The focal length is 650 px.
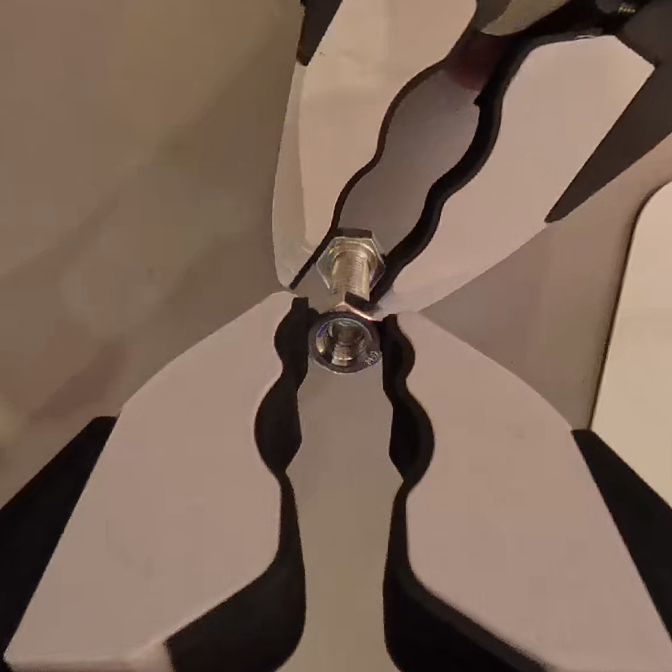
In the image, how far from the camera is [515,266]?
0.876 ft

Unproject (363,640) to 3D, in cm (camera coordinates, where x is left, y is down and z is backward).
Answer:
(-1.1, 12.5, -26.6)

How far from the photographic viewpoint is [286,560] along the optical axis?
7.4 cm

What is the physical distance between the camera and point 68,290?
251mm

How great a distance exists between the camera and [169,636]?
0.066m

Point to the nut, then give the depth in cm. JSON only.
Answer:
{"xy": [352, 252], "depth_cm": 16.7}

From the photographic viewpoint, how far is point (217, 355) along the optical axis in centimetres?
11.0

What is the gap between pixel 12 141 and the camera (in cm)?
24.8

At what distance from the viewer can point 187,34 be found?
25.2cm

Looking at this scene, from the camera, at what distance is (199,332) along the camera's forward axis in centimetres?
25.7

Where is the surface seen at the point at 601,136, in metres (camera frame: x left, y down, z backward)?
(-0.062, -0.046, -0.153)
